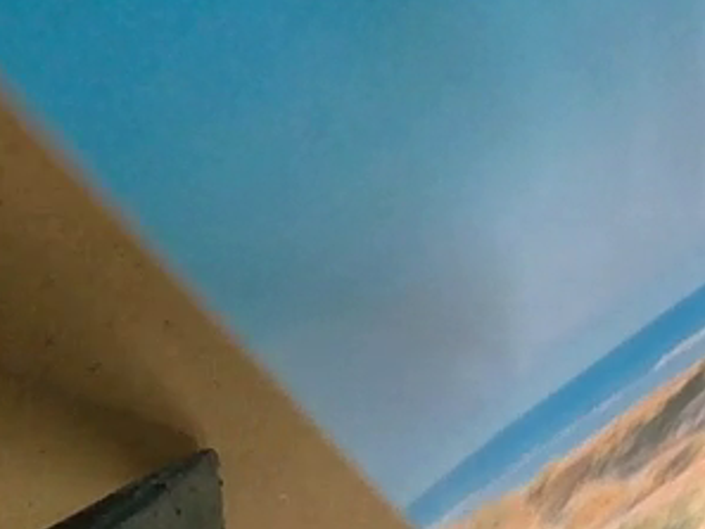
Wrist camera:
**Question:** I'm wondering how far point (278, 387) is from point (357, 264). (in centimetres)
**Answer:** 2.2 cm

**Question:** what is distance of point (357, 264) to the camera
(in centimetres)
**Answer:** 15.0 cm

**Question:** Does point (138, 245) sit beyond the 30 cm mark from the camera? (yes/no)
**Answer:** no

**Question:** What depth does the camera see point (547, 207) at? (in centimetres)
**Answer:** 15.4 cm

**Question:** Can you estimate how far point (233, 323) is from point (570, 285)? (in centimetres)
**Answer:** 5.3 cm

